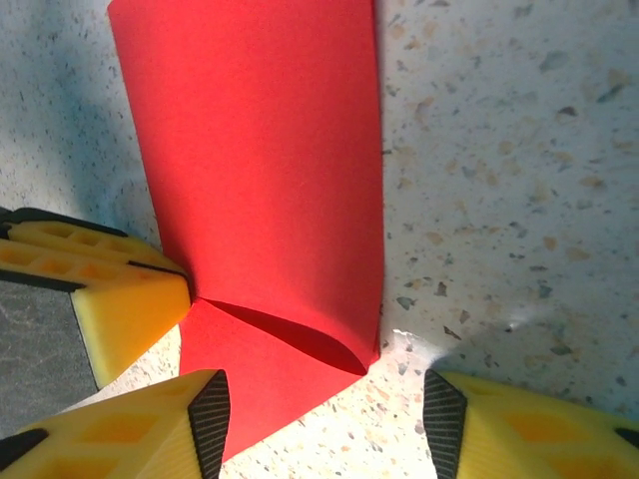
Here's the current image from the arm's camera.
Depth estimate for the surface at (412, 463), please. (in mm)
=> 103 mm
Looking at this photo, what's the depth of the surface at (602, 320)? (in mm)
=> 67 mm
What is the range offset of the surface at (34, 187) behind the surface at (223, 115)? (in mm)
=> 126 mm
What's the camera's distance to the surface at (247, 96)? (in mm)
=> 103 mm
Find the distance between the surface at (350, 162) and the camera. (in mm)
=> 89 mm
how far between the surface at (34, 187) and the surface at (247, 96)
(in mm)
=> 205 mm
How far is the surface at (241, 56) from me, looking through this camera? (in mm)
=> 101 mm
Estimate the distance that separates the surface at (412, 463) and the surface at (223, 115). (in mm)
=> 109 mm
